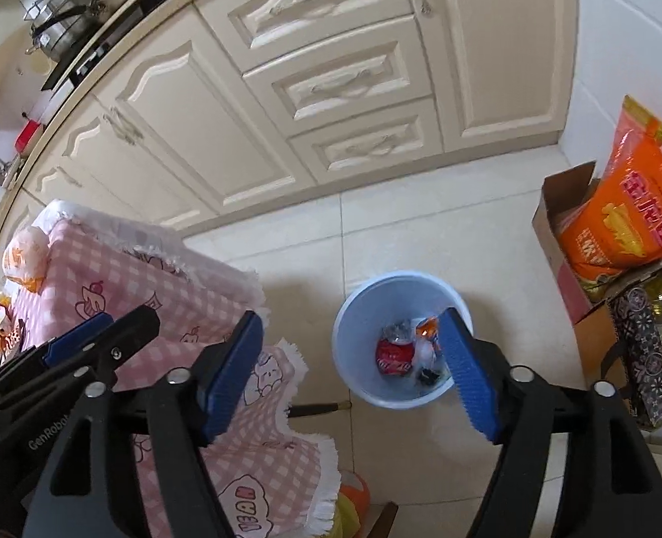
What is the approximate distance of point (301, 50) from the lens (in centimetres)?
53.7

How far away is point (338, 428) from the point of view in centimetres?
73.6

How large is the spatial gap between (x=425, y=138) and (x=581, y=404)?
2.755 ft

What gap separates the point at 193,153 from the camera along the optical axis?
808 mm

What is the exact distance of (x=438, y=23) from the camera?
0.46 metres

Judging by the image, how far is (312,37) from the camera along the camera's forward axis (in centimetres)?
50.8

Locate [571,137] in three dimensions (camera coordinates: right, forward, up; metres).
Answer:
(0.715, 0.653, 0.371)

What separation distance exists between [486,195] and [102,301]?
0.93 metres

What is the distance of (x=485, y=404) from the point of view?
0.239 feet

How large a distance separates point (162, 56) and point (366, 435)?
103.1 centimetres

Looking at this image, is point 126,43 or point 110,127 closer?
point 126,43

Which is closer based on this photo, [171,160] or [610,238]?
[610,238]

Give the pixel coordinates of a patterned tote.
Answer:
(649, 357)

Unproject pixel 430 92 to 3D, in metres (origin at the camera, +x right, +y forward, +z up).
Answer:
(0.238, 0.632, 0.422)

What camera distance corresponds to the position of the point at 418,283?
1.835ft

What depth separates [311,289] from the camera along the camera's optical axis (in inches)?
36.90

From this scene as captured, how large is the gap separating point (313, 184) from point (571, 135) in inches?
33.09

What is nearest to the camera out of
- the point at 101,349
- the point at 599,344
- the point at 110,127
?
the point at 101,349
